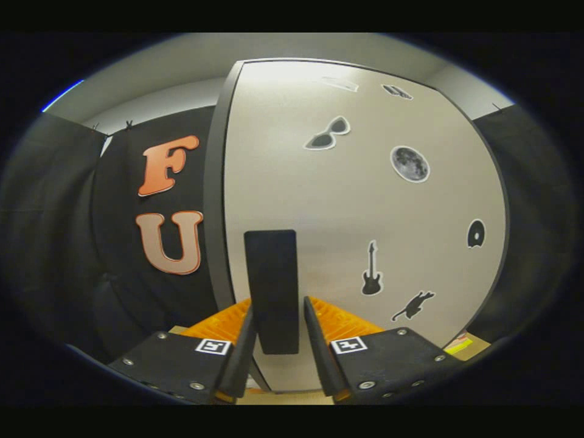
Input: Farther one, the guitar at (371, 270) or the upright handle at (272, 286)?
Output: The guitar, I'd say.
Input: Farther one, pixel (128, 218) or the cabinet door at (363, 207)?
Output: Pixel (128, 218), I'd say.
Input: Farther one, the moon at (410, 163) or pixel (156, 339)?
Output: The moon at (410, 163), I'd say.
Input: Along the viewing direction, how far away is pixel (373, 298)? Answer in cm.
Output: Somewhere near 16 cm.
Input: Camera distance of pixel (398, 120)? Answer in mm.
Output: Depth: 173 mm.
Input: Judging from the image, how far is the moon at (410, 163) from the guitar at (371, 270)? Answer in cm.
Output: The distance is about 13 cm.
